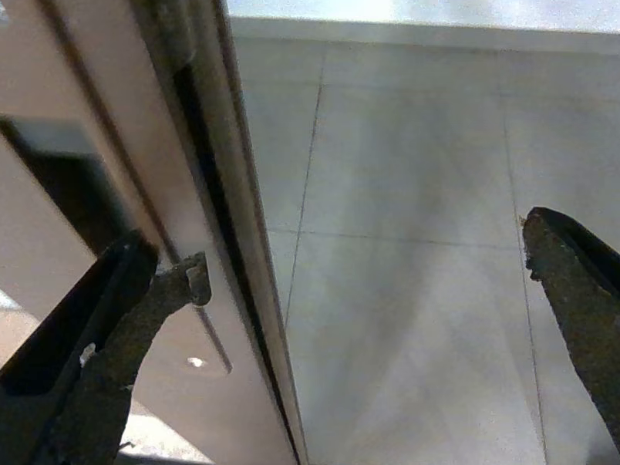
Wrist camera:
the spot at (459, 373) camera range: 1.16 m
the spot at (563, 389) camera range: 1.12 m
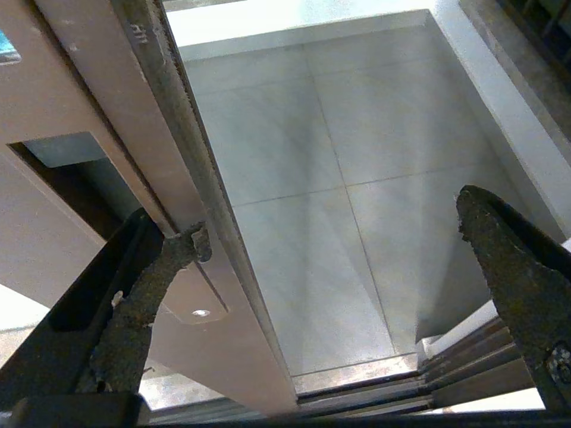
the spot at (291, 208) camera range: 1.32 m
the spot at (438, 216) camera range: 1.26 m
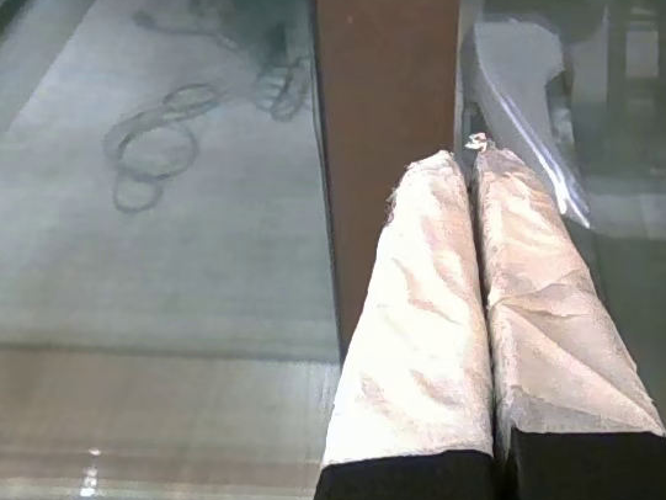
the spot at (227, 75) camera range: 0.53 m
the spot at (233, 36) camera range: 0.51 m
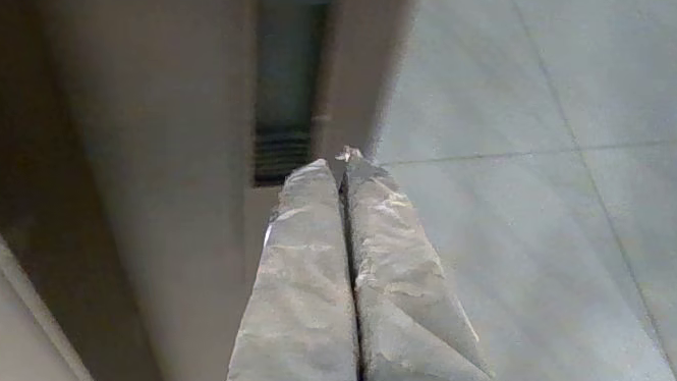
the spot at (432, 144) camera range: 1.57 m
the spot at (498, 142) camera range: 1.59 m
